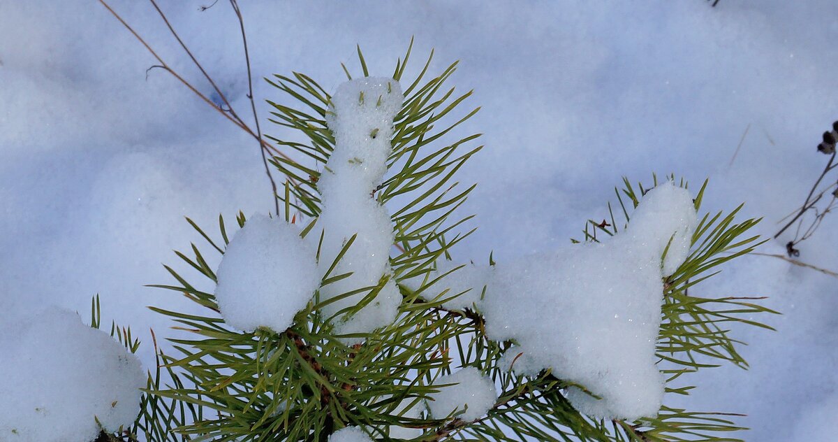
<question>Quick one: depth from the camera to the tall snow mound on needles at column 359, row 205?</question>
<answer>~0.461 m.</answer>
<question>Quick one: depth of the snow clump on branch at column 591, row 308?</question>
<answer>~0.476 m.</answer>
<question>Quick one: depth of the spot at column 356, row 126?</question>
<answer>~0.477 m.</answer>
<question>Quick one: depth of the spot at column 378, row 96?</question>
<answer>~0.488 m.</answer>
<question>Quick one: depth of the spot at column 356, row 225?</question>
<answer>~0.453 m.</answer>
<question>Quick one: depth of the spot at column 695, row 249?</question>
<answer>~0.513 m.</answer>
